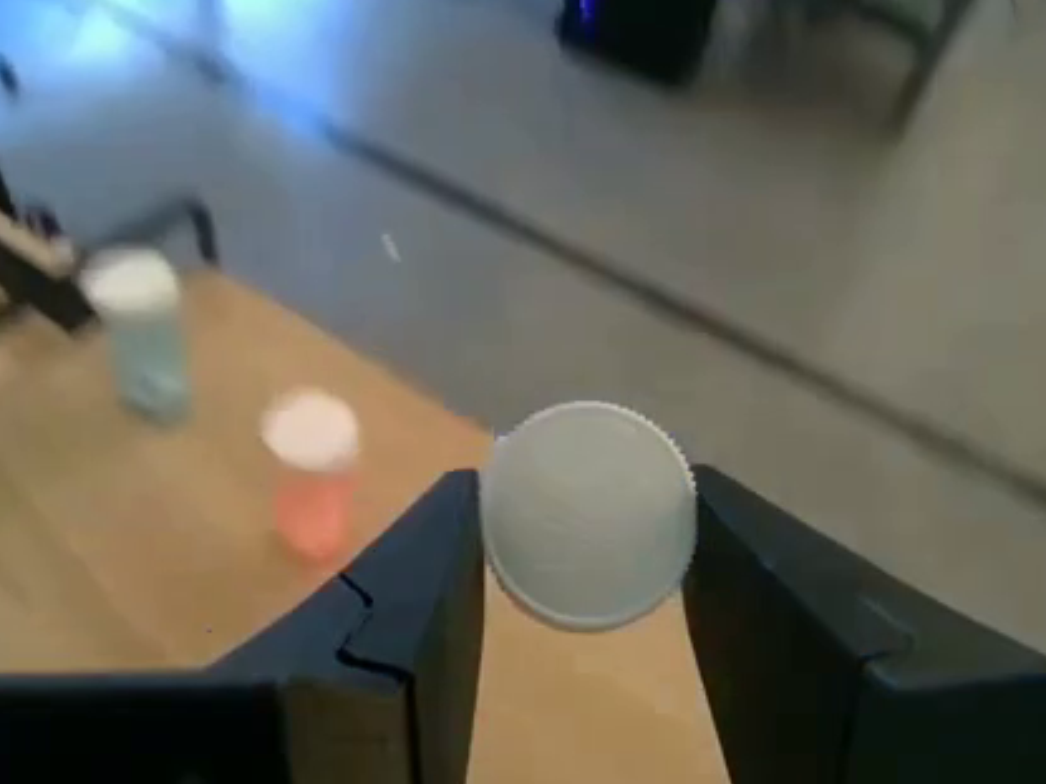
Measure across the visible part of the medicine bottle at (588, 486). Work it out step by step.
Physical size ≈ 2.6 cm
Edges: (588, 402), (588, 631)
Size in the image = 631 − 402 = 229 px
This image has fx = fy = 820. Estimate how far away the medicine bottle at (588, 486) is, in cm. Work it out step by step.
Distance from the camera = focal length × physical size ÷ size in the image = 820 × 2.6 ÷ 229 = 9.3 cm
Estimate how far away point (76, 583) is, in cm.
25.5
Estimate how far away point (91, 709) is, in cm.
3.5
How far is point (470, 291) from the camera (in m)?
1.883
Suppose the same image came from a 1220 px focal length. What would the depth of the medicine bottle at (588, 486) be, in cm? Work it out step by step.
Distance from the camera = focal length × physical size ÷ size in the image = 1220 × 2.6 ÷ 229 = 13.9 cm
